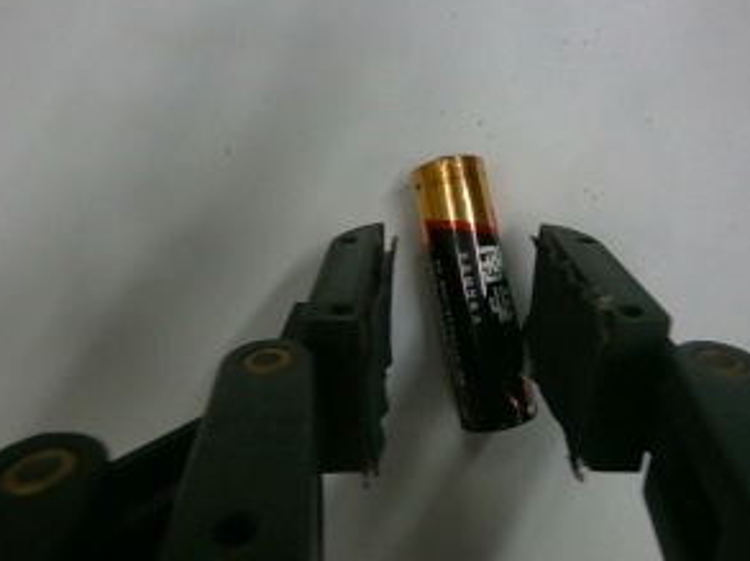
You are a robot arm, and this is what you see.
The span of the black-and-copper battery along its longest direction is 4.8 centimetres.
The black-and-copper battery is roughly 1.3 centimetres across.
